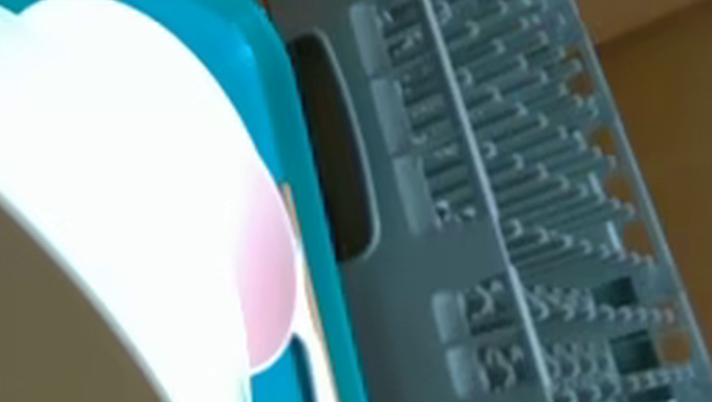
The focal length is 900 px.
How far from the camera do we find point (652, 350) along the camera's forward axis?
938mm

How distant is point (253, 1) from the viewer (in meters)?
0.545

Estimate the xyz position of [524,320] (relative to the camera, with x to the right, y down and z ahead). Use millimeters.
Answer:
(90, 64, 506)

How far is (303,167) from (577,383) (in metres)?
0.392

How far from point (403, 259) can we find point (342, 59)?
5.19 inches

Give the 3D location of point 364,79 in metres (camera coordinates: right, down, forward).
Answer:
(0.004, -0.076, 0.561)

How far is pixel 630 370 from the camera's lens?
3.090ft

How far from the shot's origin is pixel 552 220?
32.30 inches

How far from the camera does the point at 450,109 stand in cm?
53.9

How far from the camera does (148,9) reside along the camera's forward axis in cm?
47.1

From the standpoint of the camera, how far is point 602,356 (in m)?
0.909

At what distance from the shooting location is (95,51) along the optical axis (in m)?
0.388

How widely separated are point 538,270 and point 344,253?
31.3cm

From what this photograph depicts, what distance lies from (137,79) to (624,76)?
95.4 centimetres

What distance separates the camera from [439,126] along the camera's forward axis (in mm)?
541

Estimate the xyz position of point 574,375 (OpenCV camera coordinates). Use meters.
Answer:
(0.183, 0.148, 0.801)
